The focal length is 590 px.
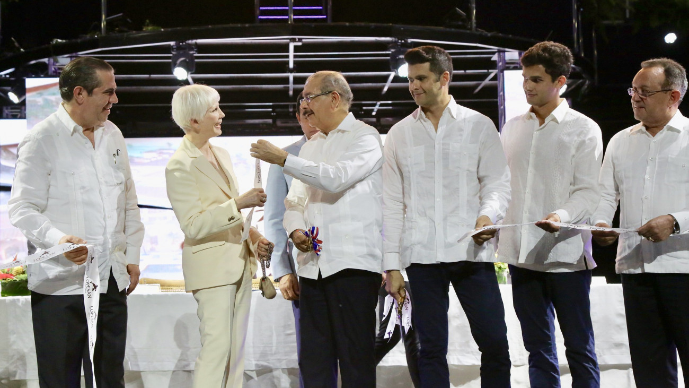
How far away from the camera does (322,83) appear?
2521 millimetres

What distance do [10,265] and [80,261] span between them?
0.83 feet

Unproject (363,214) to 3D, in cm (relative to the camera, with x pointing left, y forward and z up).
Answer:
(-8, 244, -9)

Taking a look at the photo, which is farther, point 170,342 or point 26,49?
point 26,49

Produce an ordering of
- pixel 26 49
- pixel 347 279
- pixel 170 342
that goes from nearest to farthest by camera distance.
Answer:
pixel 347 279 → pixel 170 342 → pixel 26 49

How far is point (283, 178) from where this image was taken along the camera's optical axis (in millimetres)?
3193

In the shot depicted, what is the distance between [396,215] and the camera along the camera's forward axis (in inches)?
105

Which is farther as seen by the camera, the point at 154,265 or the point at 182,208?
the point at 154,265

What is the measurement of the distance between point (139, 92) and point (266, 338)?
5.40m

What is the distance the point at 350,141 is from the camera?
2.52 metres

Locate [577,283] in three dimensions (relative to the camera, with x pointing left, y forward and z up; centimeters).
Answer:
(-105, 267, -40)

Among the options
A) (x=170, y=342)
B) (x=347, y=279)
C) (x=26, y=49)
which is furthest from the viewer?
(x=26, y=49)

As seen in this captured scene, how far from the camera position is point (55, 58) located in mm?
5914

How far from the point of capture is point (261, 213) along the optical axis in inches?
281

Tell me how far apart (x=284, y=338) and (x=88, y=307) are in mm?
1470

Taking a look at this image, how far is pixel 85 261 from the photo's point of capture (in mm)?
2432

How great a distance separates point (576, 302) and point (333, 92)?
143cm

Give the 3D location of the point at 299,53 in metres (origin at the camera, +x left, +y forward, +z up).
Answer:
(0.47, 6.20, 1.47)

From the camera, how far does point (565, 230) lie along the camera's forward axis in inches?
107

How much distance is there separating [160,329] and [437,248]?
6.32 ft

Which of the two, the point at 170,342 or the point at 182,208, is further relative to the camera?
the point at 170,342

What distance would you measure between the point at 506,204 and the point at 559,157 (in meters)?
0.41

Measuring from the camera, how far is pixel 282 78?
7484 millimetres
